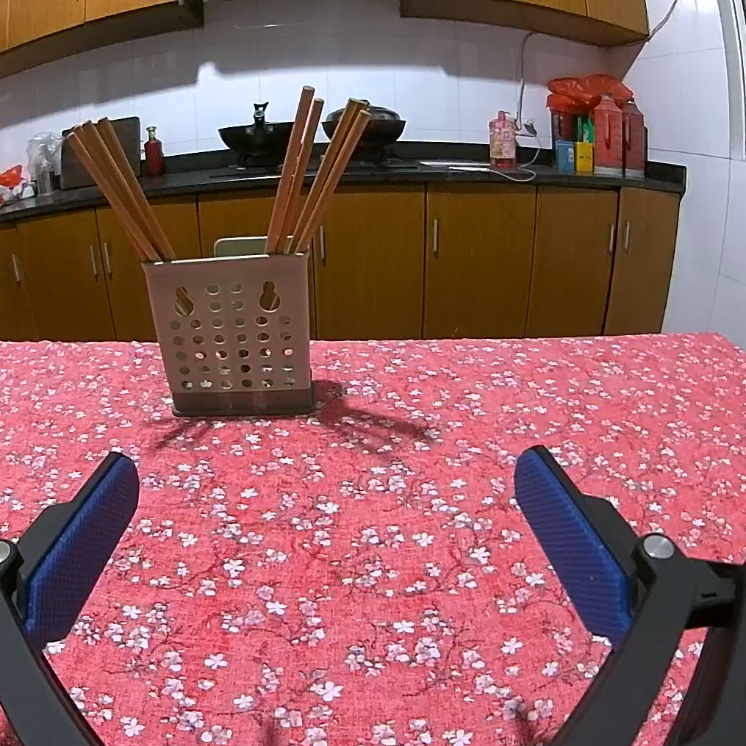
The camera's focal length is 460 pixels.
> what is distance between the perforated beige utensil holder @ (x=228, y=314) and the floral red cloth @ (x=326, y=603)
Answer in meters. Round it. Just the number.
0.23
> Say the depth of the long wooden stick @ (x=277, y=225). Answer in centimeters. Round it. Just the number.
32
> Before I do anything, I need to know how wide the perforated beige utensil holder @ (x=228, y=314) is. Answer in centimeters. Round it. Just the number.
13
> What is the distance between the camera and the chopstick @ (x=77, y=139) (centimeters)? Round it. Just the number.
26
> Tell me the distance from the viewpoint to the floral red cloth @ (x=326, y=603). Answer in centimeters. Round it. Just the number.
21
